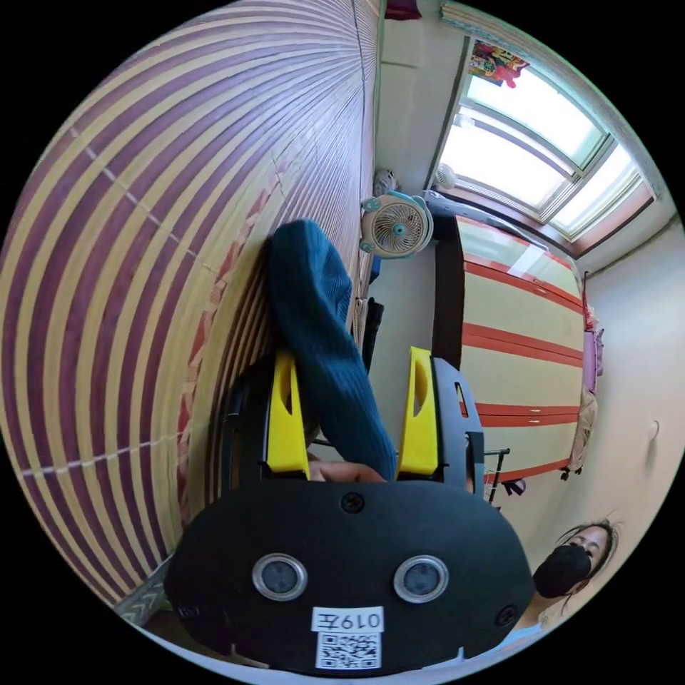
Need to know the nearer one: the small teal-and-white fan seen at 396,227 or the point at 457,238.
a: the small teal-and-white fan seen at 396,227 b: the point at 457,238
a

From the camera's point of view, is the point at 357,232 or the point at 364,224 farther away?
a: the point at 364,224 b: the point at 357,232
a

Estimate how far the point at 364,224 lies from the small teal-and-white fan seen at 396,227 in the physical scene.
a: 16.8 centimetres b: 34.3 centimetres c: 24.0 centimetres d: 49.1 centimetres
a

Say whether the point at 516,326 is located less than 330 centimetres from the camera that shot this.
a: Yes b: No
a

What distance separates the point at 400,172 from the camera?
a: 244.2 centimetres b: 155.0 centimetres c: 98.4 centimetres d: 384.6 centimetres
b

The point at 439,180 closer than 300 centimetres to the lens?
a: No b: Yes
b

Estimate how far from the lens the point at 209,390 is.
a: 21.2 centimetres b: 9.9 centimetres c: 4.6 centimetres d: 2.2 centimetres
b

